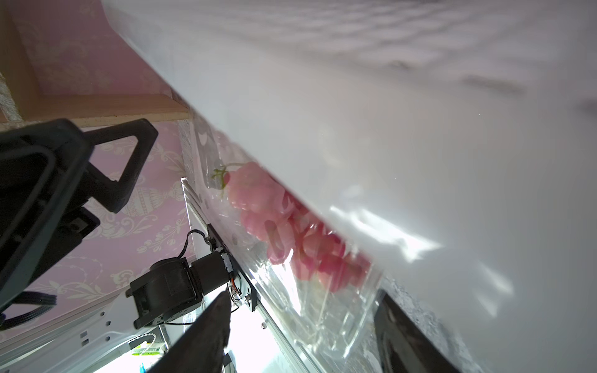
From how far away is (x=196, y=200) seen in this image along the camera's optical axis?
539 mm

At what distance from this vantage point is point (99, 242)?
542mm

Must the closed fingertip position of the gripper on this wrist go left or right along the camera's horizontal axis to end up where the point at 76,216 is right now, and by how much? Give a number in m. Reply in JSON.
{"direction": "left", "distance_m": 0.176}

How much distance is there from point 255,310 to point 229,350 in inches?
17.40

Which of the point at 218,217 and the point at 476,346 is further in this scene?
the point at 218,217

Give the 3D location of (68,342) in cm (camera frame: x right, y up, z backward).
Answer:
(-32.1, -20.7, -29.2)

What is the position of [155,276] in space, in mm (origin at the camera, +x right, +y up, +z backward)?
(-237, -145, -346)

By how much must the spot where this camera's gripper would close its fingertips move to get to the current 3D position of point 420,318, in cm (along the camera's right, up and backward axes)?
(8.0, -3.3, -4.3)

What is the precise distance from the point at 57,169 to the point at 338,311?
21.9 centimetres

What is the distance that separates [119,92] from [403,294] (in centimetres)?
62.3

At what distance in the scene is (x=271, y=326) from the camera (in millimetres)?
346

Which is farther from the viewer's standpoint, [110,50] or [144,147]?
[110,50]

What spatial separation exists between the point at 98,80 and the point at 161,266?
0.387m

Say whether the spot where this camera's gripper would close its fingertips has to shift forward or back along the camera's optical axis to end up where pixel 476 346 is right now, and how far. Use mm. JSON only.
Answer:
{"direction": "forward", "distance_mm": 19}

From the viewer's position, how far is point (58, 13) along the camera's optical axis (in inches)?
14.69

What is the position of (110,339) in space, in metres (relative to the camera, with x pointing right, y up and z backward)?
(-0.272, -0.211, -0.302)

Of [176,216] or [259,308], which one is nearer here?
[259,308]

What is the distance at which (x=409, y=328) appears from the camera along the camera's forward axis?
0.068 metres

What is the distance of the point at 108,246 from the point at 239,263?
0.428 m

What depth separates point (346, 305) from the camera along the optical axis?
0.626 feet

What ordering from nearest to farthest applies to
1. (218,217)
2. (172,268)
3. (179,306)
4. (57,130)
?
1. (57,130)
2. (179,306)
3. (172,268)
4. (218,217)

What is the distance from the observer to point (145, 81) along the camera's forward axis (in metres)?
0.483

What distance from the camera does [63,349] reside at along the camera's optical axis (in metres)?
0.287

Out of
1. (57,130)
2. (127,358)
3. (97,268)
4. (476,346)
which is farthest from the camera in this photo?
(127,358)

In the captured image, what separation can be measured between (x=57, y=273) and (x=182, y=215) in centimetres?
29.0

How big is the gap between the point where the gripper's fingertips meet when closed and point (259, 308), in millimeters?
328

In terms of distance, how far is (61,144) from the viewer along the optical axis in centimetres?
9.1
